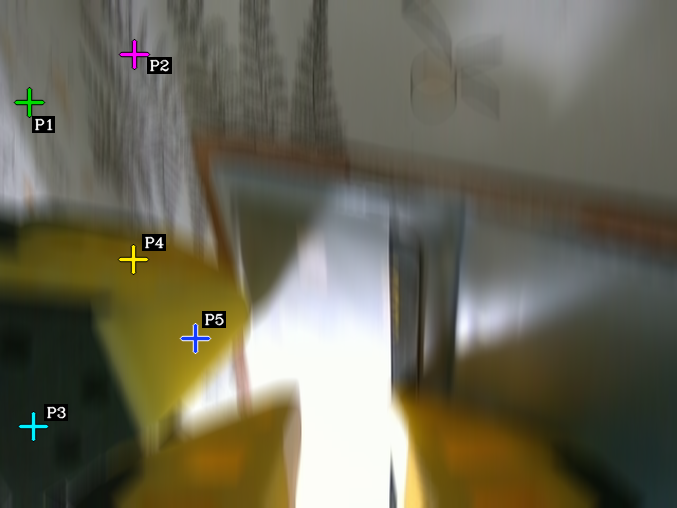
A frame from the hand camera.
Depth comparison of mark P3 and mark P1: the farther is mark P1.
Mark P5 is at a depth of 10.3 centimeters.
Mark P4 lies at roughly 11.4 centimeters from the camera.
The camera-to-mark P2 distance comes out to 12.5 centimeters.
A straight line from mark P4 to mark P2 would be 6.4 centimeters long.
